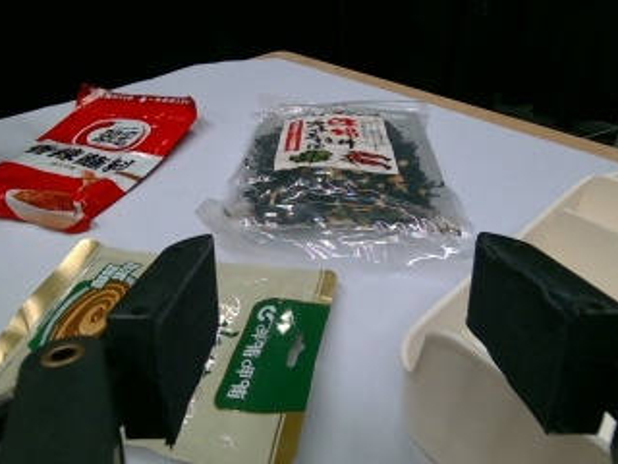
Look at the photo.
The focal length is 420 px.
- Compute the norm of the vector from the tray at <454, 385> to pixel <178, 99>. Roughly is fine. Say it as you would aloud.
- Forty-three centimetres.
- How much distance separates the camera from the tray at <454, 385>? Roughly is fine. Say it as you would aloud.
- Fourteen centimetres.
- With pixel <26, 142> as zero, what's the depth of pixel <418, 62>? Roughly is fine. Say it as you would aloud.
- One hundred sixteen centimetres.
